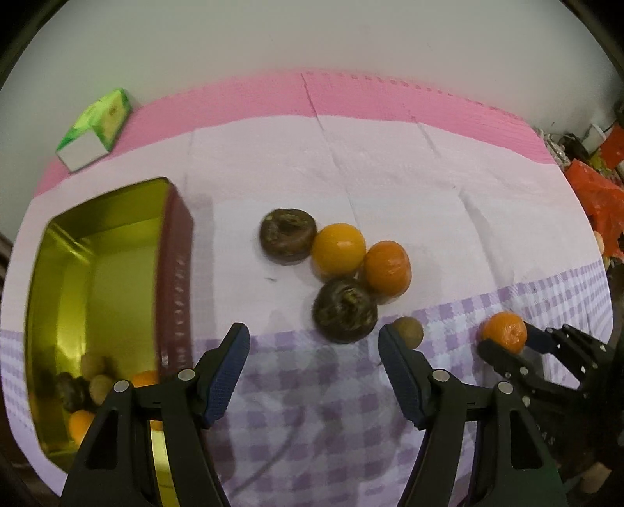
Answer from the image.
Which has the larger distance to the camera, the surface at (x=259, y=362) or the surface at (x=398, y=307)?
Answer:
Between the surface at (x=259, y=362) and the surface at (x=398, y=307), the one lying at greater depth is the surface at (x=398, y=307).
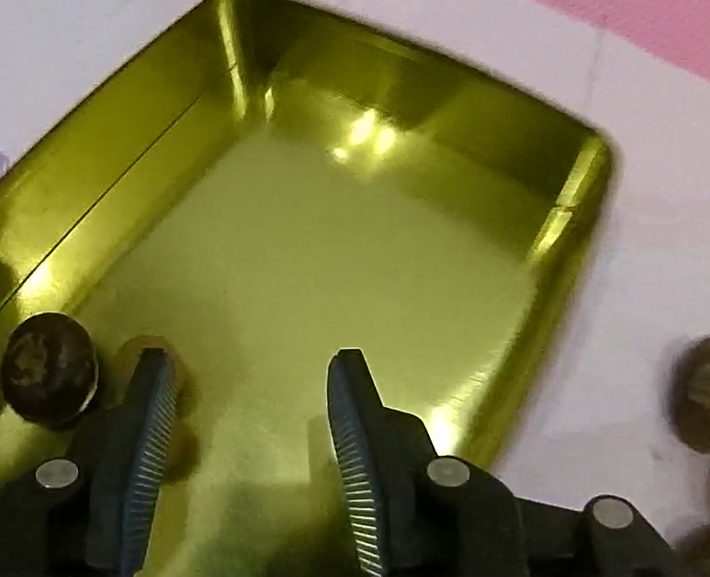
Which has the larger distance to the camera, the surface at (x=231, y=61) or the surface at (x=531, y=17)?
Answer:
Between the surface at (x=231, y=61) and the surface at (x=531, y=17), the one lying at greater depth is the surface at (x=531, y=17).
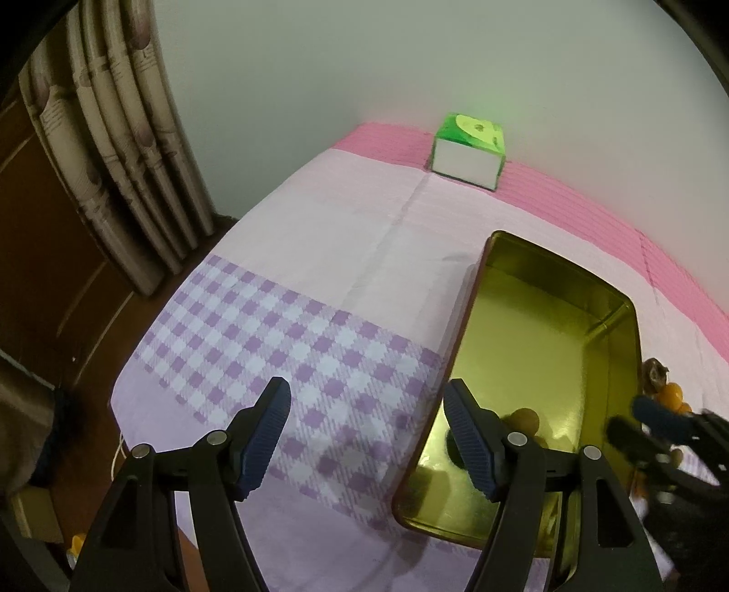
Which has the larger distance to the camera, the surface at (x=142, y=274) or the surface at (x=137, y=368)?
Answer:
Between the surface at (x=142, y=274) and the surface at (x=137, y=368), the one lying at greater depth is the surface at (x=142, y=274).
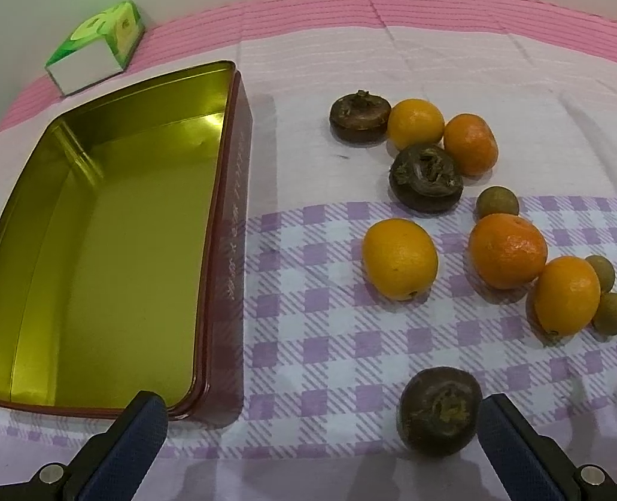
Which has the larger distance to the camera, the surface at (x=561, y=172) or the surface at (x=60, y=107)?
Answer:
Between the surface at (x=561, y=172) and the surface at (x=60, y=107), the one lying at greater depth is the surface at (x=60, y=107).
